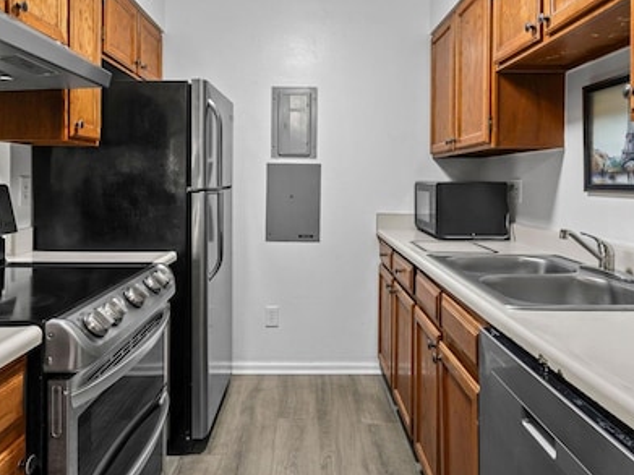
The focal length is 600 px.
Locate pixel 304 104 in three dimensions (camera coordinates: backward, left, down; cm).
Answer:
(-364, 8, -82)

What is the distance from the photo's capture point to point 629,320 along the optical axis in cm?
123

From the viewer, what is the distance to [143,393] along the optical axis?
1.80 metres

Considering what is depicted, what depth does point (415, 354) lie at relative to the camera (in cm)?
239

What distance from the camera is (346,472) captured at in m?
2.45

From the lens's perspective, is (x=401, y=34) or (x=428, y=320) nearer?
(x=428, y=320)

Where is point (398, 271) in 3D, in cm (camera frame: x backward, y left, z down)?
(-290, -39, 16)

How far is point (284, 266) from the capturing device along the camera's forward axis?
370 cm

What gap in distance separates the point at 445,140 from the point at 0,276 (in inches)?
89.3

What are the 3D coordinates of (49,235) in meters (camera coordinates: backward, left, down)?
(-2.53, 1.14, -0.01)

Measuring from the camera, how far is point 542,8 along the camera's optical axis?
191 cm

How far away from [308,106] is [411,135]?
25.8 inches

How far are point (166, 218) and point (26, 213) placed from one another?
572 mm

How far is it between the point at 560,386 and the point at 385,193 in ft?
8.92

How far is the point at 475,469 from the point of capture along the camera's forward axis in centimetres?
152

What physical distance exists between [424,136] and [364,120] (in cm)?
38

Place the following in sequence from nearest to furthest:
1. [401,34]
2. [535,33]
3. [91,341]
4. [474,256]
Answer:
[91,341] < [535,33] < [474,256] < [401,34]

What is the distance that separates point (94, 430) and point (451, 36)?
254 cm

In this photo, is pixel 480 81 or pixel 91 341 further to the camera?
pixel 480 81

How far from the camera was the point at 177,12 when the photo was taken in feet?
11.8

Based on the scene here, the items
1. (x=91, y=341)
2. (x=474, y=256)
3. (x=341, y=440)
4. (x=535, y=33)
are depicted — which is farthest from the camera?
(x=341, y=440)

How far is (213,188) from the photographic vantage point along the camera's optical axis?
2.75m

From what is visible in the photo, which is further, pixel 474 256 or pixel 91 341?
pixel 474 256
